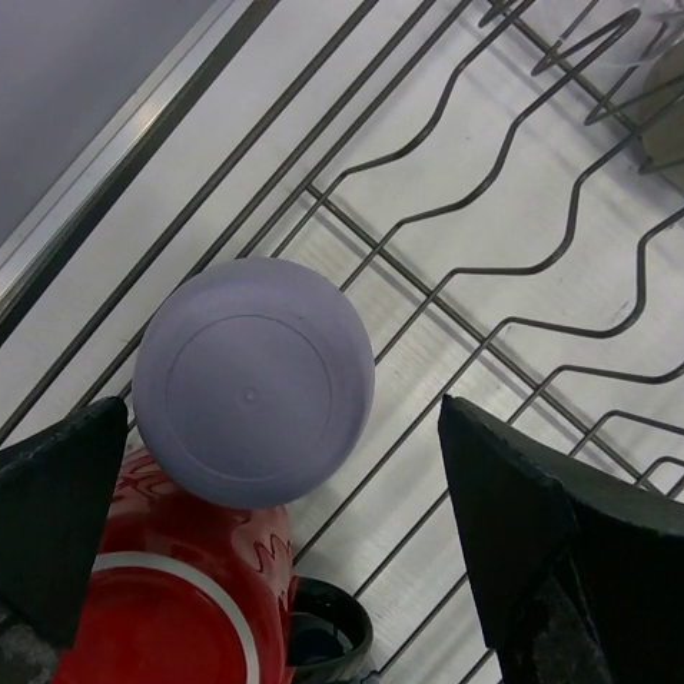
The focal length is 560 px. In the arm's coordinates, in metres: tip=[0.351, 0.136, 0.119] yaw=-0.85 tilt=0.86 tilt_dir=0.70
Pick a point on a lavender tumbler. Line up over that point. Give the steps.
Lavender tumbler: at (256, 368)
Where the gripper would land: (277, 439)
Error right in the image ≈ -0.004 m
Error up in the image ≈ 0.020 m
Image right, in the arm's axes = (cos(yaw), sin(yaw)) = (cos(-0.85), sin(-0.85)) = (0.660, -0.751)
Image up, in the arm's axes = (-sin(yaw), cos(yaw)) = (0.751, 0.660)
Move = error right · image right + error up · image up = -0.004 · (0.660, -0.751) + 0.020 · (0.751, 0.660) = (0.012, 0.016) m
Goal = tip + move = (0.351, 0.136) + (0.012, 0.016) = (0.363, 0.152) m
Distance to move = √(0.012² + 0.016²) = 0.02000 m
Lined up before the move (within 0.02 m)? 0.02000 ≥ 0.02, so no
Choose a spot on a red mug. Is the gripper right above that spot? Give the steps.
Red mug: at (195, 593)
Where the gripper would land: (277, 439)
Error right in the image ≈ -0.021 m
Error up in the image ≈ -0.037 m
Image right, in the arm's axes = (cos(yaw), sin(yaw)) = (cos(-0.85), sin(-0.85)) = (0.660, -0.751)
Image up, in the arm's axes = (-sin(yaw), cos(yaw)) = (0.751, 0.660)
Move = error right · image right + error up · image up = -0.021 · (0.660, -0.751) + (-0.037) · (0.751, 0.660) = (-0.042, -0.009) m
Goal = tip + move = (0.351, 0.136) + (-0.042, -0.009) = (0.309, 0.127) m
Distance to move = √((-0.042)² + (-0.009)²) = 0.043 m
Lined up (within 0.02 m)? 0.043 ≥ 0.02, so no
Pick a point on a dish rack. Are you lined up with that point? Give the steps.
Dish rack: at (424, 150)
Where the gripper would land: (277, 439)
Error right in the image ≈ 0.064 m
Error up in the image ≈ 0.117 m
Image right, in the arm's axes = (cos(yaw), sin(yaw)) = (cos(-0.85), sin(-0.85)) = (0.660, -0.751)
Image up, in the arm's axes = (-sin(yaw), cos(yaw)) = (0.751, 0.660)
Move = error right · image right + error up · image up = 0.064 · (0.660, -0.751) + 0.117 · (0.751, 0.660) = (0.130, 0.029) m
Goal = tip + move = (0.351, 0.136) + (0.130, 0.029) = (0.481, 0.165) m
Distance to move = √(0.130² + 0.029²) = 0.133 m
Lined up (within 0.02 m)? 0.133 ≥ 0.02, so no
